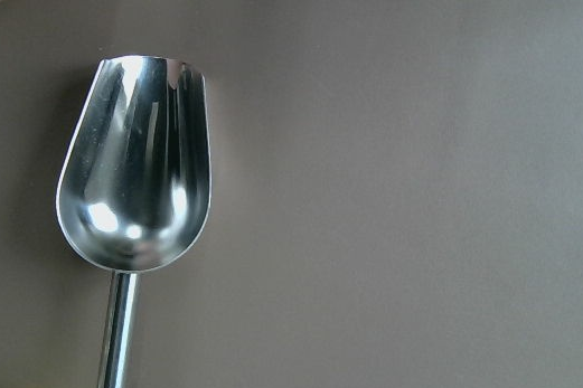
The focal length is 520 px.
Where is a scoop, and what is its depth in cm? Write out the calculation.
Position in the image: (135, 178)
Edges: (57, 214), (182, 253)
Apparent size = sqrt((182 - 57)^2 + (253 - 214)^2) = 131 px
Actual size ≈ 8.2 cm
Depth = focal length * actual size / apparent size = 520 * 8.2 / 131 = 32.5 cm
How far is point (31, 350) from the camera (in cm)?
38.0
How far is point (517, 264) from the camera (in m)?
0.375
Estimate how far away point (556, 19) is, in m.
0.360
